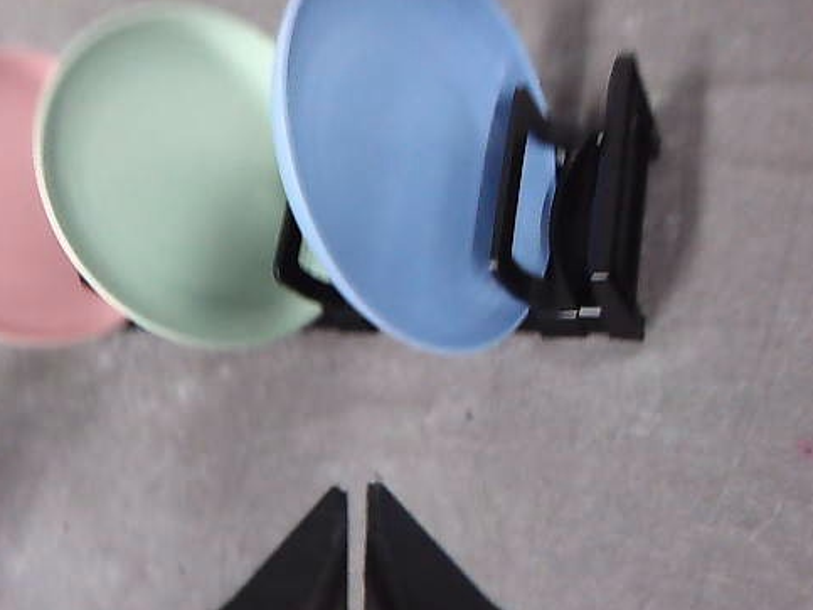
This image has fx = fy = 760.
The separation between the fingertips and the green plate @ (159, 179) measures 0.341 metres.
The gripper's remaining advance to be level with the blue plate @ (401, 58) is 0.289 metres.
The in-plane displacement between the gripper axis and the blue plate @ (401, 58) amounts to 0.023 metres right and 0.061 metres up.
